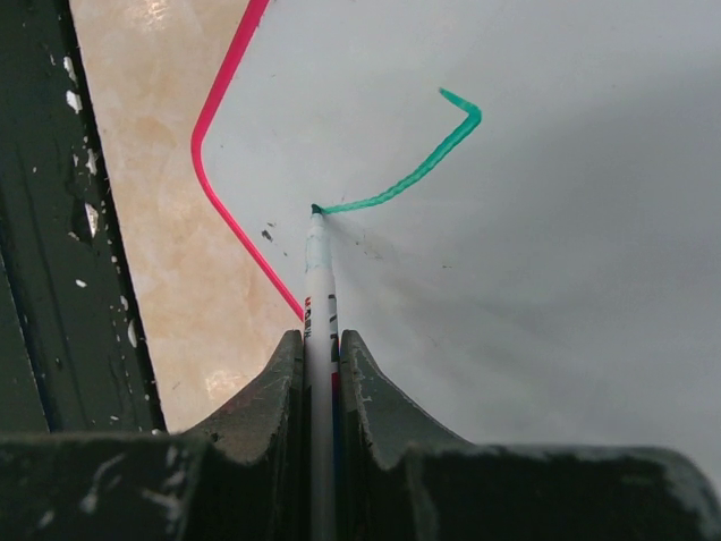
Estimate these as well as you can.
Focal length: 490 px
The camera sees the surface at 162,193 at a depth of 0.251 m.
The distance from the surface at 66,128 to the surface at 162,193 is 0.061 m.
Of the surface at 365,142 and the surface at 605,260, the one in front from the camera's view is the surface at 605,260.
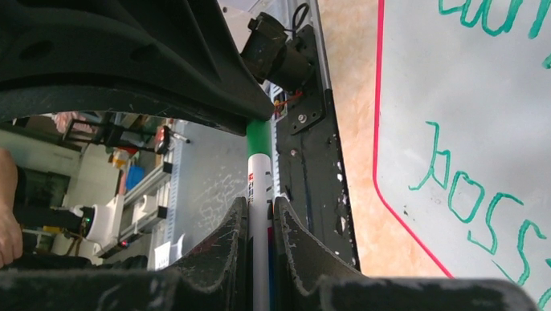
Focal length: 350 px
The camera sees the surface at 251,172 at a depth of 0.150 m.
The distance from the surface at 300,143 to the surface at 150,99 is 0.406 m.
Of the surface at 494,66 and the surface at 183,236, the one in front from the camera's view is the surface at 494,66.
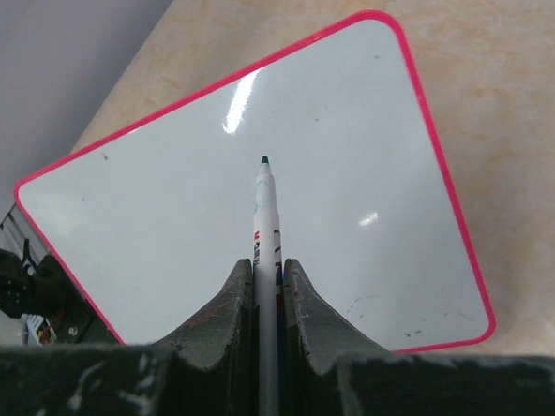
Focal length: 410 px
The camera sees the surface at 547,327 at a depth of 0.366 m.
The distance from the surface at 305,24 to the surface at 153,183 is 0.405 m.
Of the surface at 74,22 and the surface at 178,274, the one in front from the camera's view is the surface at 178,274.
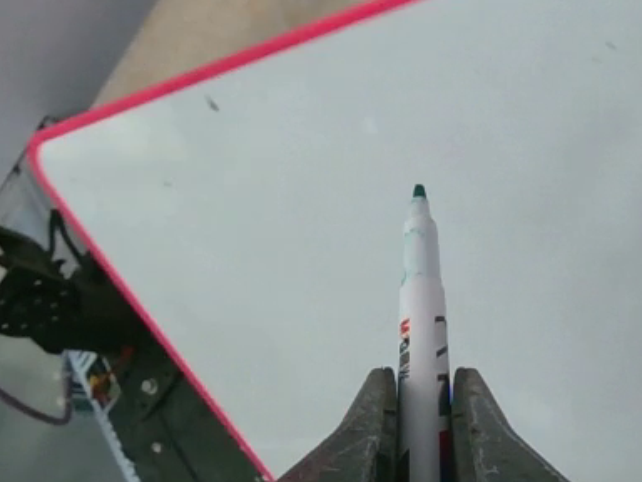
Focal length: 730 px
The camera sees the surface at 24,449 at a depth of 0.789 m.
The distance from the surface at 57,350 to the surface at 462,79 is 0.511 m.
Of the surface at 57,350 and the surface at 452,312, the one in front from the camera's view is the surface at 452,312.
